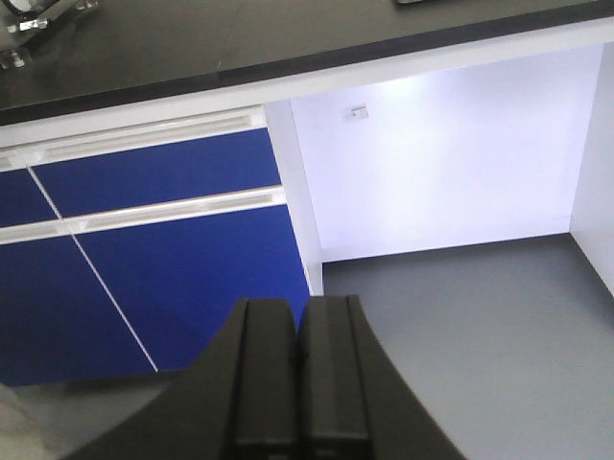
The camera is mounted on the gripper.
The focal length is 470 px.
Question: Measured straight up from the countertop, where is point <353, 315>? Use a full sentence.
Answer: Relative to the countertop, the height of point <353, 315> is 15.7 centimetres.

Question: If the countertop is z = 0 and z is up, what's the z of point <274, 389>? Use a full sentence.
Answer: Relative to the countertop, the height of point <274, 389> is 16.6 centimetres.

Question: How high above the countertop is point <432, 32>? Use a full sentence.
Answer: Relative to the countertop, the height of point <432, 32> is 0.0 centimetres.

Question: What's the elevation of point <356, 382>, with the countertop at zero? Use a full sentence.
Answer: Relative to the countertop, the height of point <356, 382> is 16.5 centimetres.

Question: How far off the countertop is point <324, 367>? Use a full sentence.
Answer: Relative to the countertop, the height of point <324, 367> is 16.5 centimetres.

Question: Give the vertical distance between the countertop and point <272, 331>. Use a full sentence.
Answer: Measured up from the countertop, point <272, 331> is at 16.0 centimetres.

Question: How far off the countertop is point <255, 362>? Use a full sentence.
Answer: Measured up from the countertop, point <255, 362> is at 16.4 centimetres.

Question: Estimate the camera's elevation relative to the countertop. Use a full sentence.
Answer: The lens's height over the countertop is 24.2 centimetres.

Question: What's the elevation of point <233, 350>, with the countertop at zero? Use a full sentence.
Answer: Point <233, 350> is 16.7 centimetres above the countertop.

